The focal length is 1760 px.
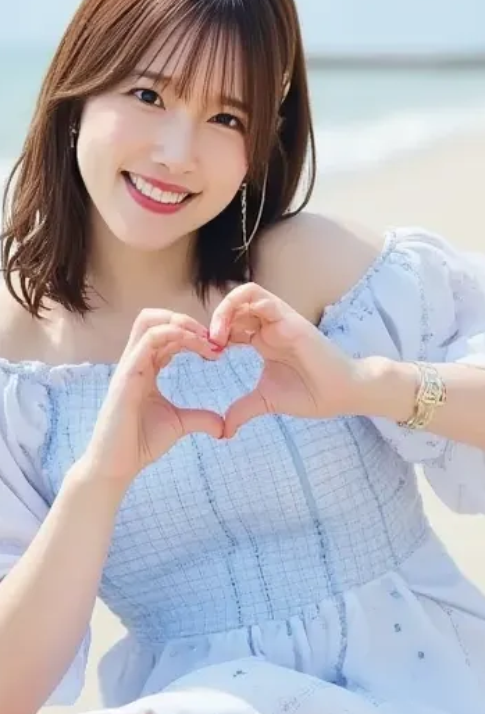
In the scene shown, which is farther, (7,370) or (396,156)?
(396,156)

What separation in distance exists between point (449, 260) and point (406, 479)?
34 centimetres

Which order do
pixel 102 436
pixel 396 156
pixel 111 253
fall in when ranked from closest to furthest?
pixel 102 436, pixel 111 253, pixel 396 156

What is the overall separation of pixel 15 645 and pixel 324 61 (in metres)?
55.2

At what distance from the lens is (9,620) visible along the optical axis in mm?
2312

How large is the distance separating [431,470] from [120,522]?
1.66ft

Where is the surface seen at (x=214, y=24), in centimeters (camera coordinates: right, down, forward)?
(-4, -45, 245)

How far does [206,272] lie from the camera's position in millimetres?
2699

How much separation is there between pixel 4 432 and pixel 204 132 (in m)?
0.52

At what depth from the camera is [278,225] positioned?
2.73 m

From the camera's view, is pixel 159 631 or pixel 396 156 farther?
pixel 396 156

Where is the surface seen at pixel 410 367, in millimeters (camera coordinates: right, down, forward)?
(227, 15, 2399)

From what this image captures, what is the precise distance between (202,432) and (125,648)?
47 cm

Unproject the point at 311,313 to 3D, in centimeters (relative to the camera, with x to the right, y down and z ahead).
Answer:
(11, -7, 270)

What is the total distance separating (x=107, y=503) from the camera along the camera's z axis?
7.44ft

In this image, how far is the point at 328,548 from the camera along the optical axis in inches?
101

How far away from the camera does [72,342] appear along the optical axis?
2634mm

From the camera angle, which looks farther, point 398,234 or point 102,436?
point 398,234

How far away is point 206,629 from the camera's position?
2.54 metres

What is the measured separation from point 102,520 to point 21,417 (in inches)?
13.5

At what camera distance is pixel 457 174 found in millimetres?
15486

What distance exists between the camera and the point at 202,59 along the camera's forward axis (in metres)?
2.45

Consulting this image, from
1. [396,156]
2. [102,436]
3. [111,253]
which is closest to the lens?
[102,436]
